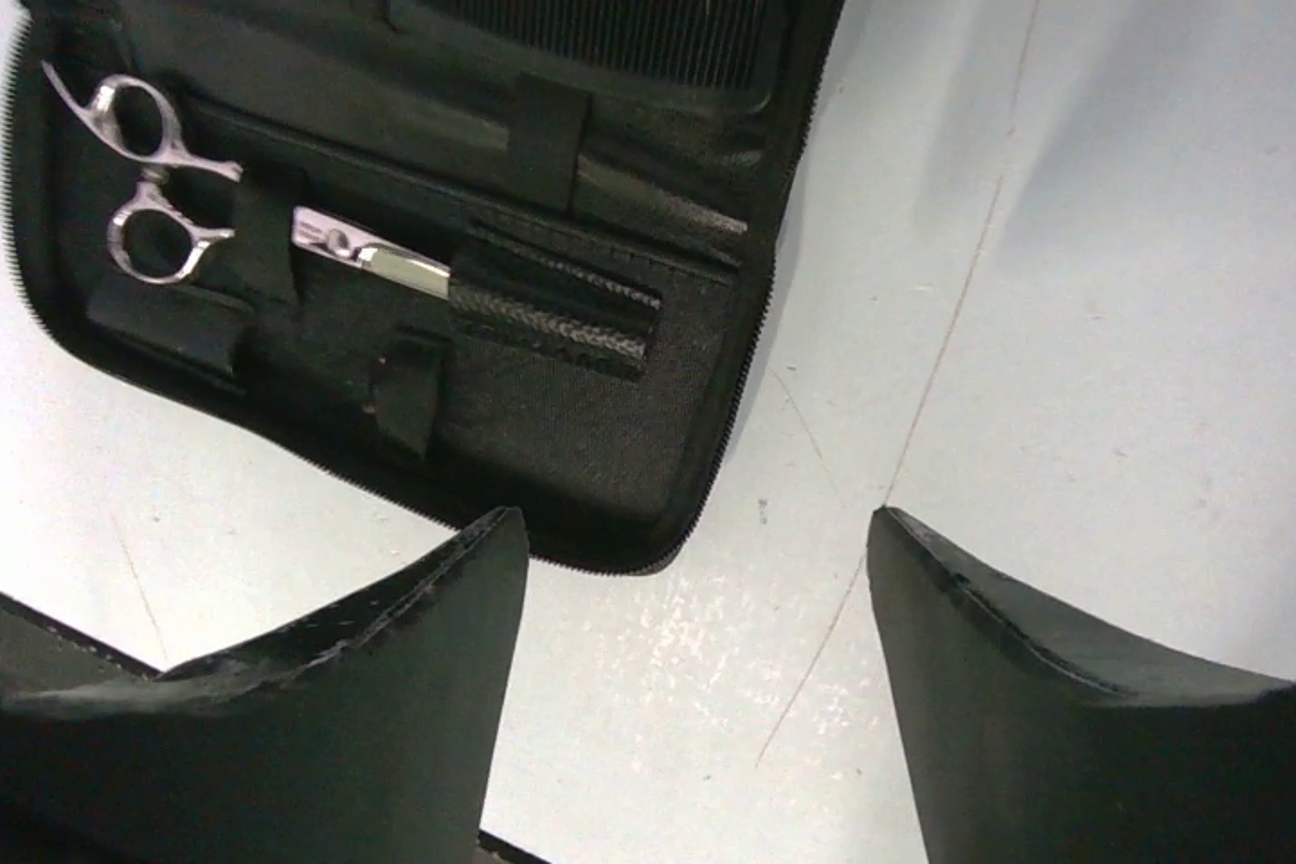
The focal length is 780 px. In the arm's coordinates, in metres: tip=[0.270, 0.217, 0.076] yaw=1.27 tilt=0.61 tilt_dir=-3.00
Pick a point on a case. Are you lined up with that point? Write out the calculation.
Case: pixel (551, 139)
Where the gripper would land if lowered vertically: (764, 426)
Error right in the picture ≈ -0.048 m
Error up in the picture ≈ 0.071 m
Picture right, in the arm's axes = (cos(yaw), sin(yaw)) = (cos(1.27), sin(1.27)) = (0.296, 0.955)
Picture up, in the arm's axes = (-sin(yaw), cos(yaw)) = (-0.955, 0.296)
Move = error right * picture right + error up * picture up = -0.048 * (0.296, 0.955) + 0.071 * (-0.955, 0.296) = (-0.082, -0.025) m
Goal = tip + move = (0.270, 0.217) + (-0.082, -0.025) = (0.188, 0.192) m
Length of the move = sqrt((-0.082)^2 + (-0.025)^2) = 0.086 m
Lined up (within 0.02 m)? 0.086 >= 0.02, so no
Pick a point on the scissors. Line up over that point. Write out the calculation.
Scissors: pixel (324, 234)
Where the gripper would land if lowered vertically: (764, 426)
Error right in the picture ≈ -0.117 m
Error up in the picture ≈ 0.049 m
Picture right, in the arm's axes = (cos(yaw), sin(yaw)) = (cos(1.27), sin(1.27)) = (0.296, 0.955)
Picture up, in the arm's axes = (-sin(yaw), cos(yaw)) = (-0.955, 0.296)
Move = error right * picture right + error up * picture up = -0.117 * (0.296, 0.955) + 0.049 * (-0.955, 0.296) = (-0.081, -0.097) m
Goal = tip + move = (0.270, 0.217) + (-0.081, -0.097) = (0.189, 0.120) m
Length of the move = sqrt((-0.081)^2 + (-0.097)^2) = 0.126 m
Lined up before moving (within 0.02 m)? 0.126 >= 0.02, so no
